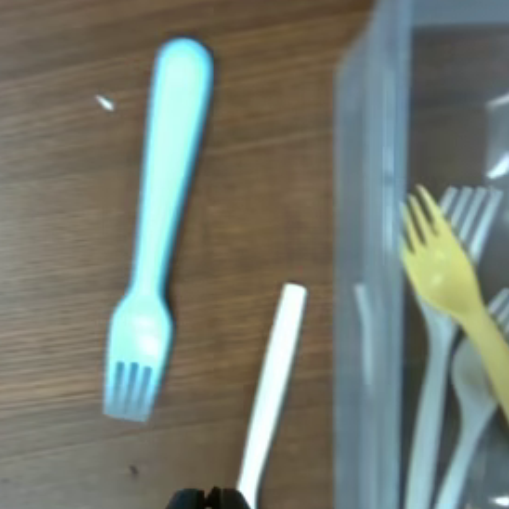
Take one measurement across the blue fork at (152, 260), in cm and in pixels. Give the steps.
Actual size ≈ 16.5 cm
Opposite edges: (126, 419), (189, 40)
Apparent size = √((189 − 126)² + (419 − 40)²) = 384 px
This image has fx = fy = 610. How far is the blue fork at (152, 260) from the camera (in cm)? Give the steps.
Distance = focal length × actual size / apparent size = 610 × 16.5 / 384 = 26.2 cm
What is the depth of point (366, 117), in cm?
25.2
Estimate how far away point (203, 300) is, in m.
0.266
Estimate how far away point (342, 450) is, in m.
0.280
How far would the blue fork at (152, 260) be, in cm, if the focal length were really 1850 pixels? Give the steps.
Distance = focal length × actual size / apparent size = 1850 × 16.5 / 384 = 79.5 cm
